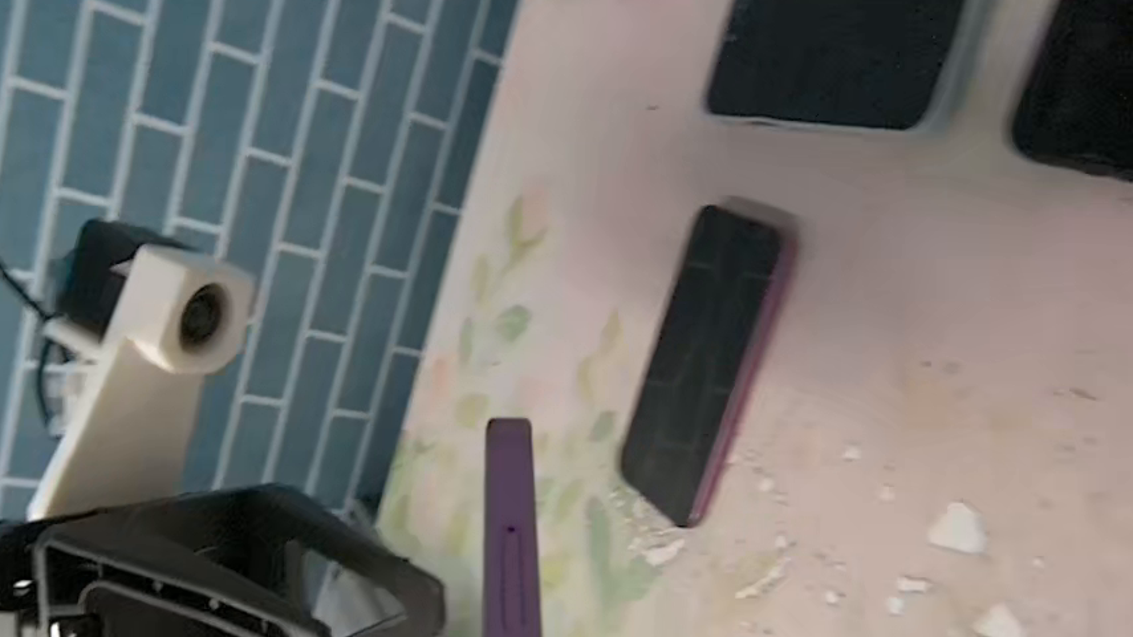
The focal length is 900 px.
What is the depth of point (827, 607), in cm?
37.7
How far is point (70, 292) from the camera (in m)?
0.245
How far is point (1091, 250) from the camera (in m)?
0.308
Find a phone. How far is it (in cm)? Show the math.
Position in the image: (733, 275)
Opposite edges: (655, 508), (751, 216)
Apparent size = √((751 - 655)² + (508 - 216)²) = 307 px
Physical size ≈ 14.6 cm
Distance = focal length × physical size / apparent size = 900 × 14.6 / 307 = 42.8 cm
